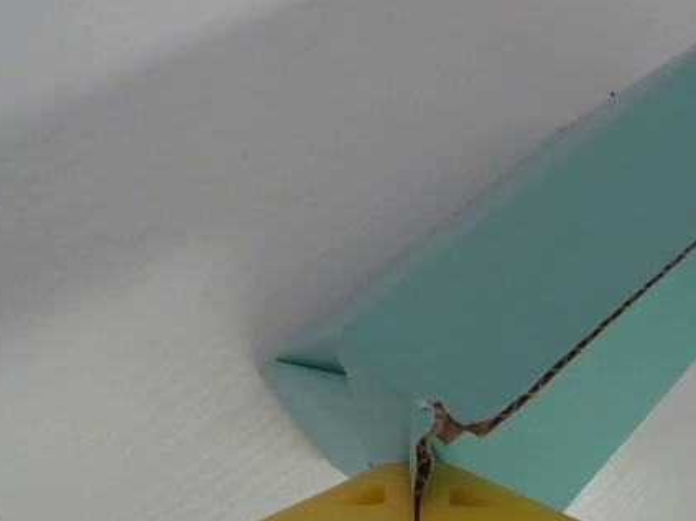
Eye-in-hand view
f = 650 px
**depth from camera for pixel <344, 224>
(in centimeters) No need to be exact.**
22cm or so.

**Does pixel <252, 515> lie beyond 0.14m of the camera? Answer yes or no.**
yes

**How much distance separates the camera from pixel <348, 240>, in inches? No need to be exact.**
I'd say 9in.

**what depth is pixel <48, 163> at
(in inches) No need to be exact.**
Approximately 8in.

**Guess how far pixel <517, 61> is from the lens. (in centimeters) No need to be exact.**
The depth is 25cm.

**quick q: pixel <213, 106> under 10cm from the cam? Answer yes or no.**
no

